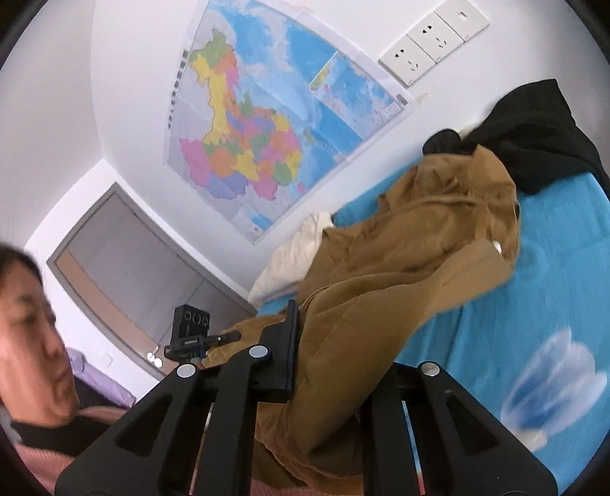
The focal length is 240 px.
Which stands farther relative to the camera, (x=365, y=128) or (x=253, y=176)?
(x=253, y=176)

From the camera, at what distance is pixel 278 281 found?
65.1 cm

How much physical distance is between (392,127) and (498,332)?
427 millimetres

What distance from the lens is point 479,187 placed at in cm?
21.6

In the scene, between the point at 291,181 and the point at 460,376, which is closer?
the point at 460,376

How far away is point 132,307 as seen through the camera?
131.4 centimetres

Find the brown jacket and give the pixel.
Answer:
(412, 244)

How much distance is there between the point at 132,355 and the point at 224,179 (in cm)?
144.4

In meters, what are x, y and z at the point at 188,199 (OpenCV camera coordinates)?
(-0.612, -0.262, 1.088)

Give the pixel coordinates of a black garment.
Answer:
(534, 134)

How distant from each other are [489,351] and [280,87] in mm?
614

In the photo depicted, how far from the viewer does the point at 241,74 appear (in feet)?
1.505

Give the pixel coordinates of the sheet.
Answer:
[553, 275]

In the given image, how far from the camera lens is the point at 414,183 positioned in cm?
36.1

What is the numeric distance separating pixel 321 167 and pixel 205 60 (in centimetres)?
47.5

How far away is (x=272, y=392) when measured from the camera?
0.065 m

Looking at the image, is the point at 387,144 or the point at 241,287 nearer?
the point at 387,144

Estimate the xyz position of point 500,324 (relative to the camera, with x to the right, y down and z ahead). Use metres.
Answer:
(0.193, 0.075, 0.164)

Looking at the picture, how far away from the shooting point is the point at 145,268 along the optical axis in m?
1.437

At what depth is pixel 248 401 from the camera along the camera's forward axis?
0.056 metres

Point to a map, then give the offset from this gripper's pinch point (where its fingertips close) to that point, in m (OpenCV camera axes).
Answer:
(267, 115), offset (-0.104, -0.392, 0.407)
